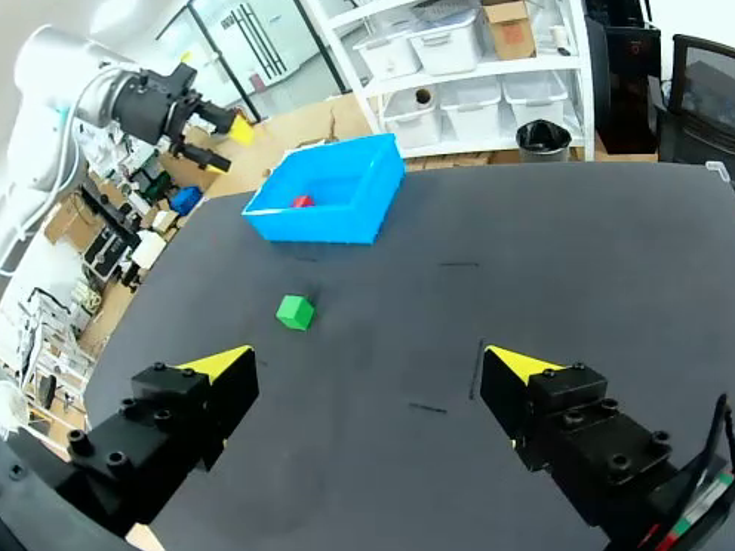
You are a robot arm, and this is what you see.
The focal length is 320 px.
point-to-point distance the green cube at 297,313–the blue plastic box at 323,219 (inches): 5.0
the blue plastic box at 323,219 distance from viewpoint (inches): 15.9
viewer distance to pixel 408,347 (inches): 12.0
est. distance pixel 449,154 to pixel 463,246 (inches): 55.6
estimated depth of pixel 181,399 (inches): 2.6
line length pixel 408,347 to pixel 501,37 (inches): 51.1
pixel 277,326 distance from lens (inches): 15.5
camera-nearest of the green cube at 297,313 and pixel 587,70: green cube at 297,313
